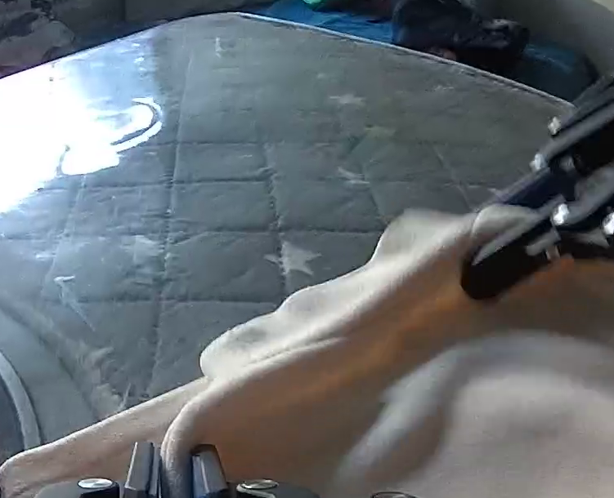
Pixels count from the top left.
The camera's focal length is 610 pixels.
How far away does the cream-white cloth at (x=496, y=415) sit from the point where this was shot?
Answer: Depth: 18.2 centimetres.
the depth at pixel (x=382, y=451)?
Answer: The camera is 17.1 centimetres from pixel (x=382, y=451).
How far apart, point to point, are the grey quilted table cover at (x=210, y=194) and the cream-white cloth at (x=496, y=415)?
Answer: Roughly 20.2 centimetres.
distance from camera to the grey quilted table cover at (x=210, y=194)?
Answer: It's about 32.8 centimetres away.
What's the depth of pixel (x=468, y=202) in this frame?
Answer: Approximately 33.7 centimetres.
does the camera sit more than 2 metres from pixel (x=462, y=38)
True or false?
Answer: false
